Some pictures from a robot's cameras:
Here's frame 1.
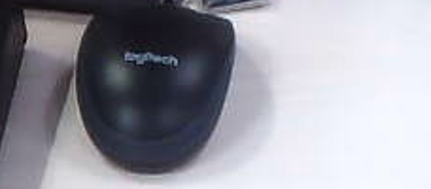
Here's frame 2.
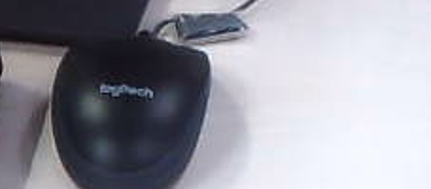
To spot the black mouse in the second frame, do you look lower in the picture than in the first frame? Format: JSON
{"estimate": "yes"}
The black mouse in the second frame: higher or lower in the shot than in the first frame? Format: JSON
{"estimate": "lower"}
